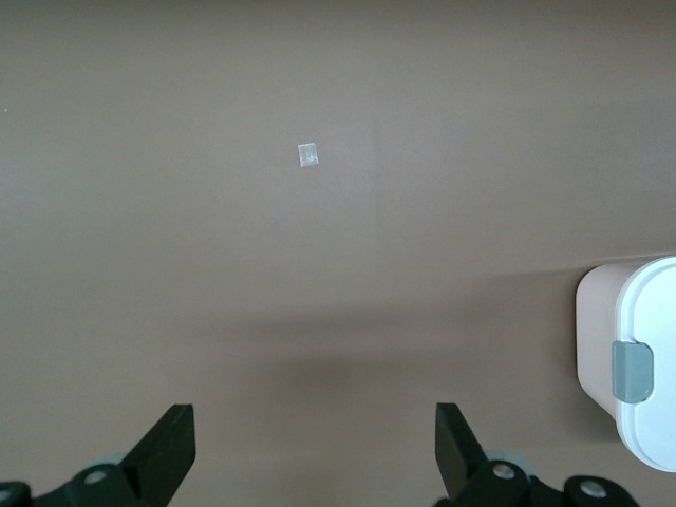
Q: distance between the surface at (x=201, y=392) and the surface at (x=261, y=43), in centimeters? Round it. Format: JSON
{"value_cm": 49}
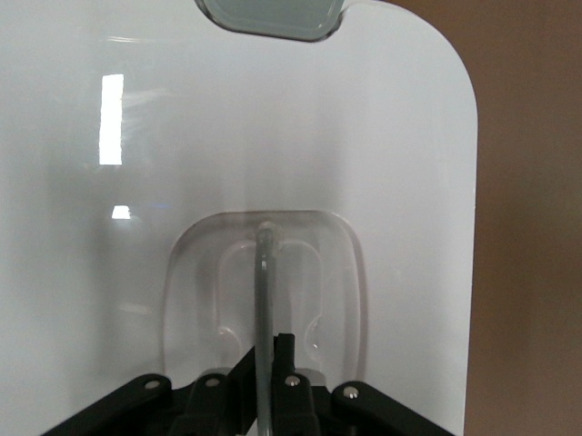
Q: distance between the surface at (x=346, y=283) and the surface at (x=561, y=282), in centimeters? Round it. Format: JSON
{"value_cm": 30}
